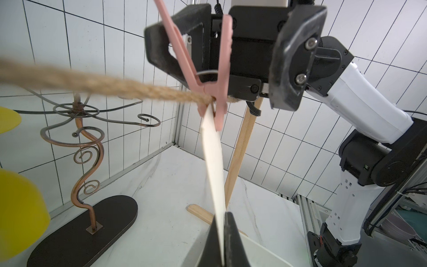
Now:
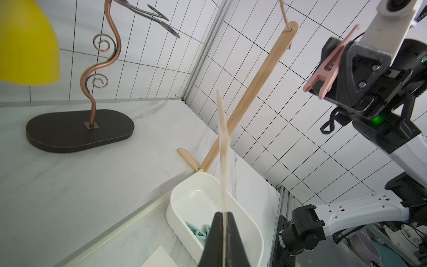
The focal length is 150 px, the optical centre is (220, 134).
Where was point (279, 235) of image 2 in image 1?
[315, 258]
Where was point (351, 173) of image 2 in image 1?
hidden
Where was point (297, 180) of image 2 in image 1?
[310, 185]
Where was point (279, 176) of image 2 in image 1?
[292, 186]
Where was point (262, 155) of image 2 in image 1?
[269, 171]
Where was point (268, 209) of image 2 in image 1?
[294, 230]
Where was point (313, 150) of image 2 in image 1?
[316, 153]
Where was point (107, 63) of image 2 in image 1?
[93, 169]
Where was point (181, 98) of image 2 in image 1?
[172, 142]
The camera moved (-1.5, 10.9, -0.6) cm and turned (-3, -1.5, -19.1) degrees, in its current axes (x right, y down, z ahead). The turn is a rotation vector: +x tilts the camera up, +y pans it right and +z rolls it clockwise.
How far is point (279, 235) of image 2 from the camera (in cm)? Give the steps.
In image 1: (315, 258)
Lens distortion: small, but non-square pixels can throw off triangulation
Depth by eye ≈ 48.6 cm
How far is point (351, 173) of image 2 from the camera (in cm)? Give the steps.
In image 1: hidden, so can't triangulate
Depth by eye ≈ 60.9 cm
